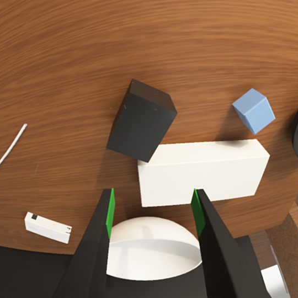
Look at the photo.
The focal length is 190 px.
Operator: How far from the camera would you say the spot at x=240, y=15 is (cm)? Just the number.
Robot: 15.0
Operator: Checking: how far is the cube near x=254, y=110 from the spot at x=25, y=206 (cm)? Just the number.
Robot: 39.6
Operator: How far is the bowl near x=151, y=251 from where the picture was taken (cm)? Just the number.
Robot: 36.6
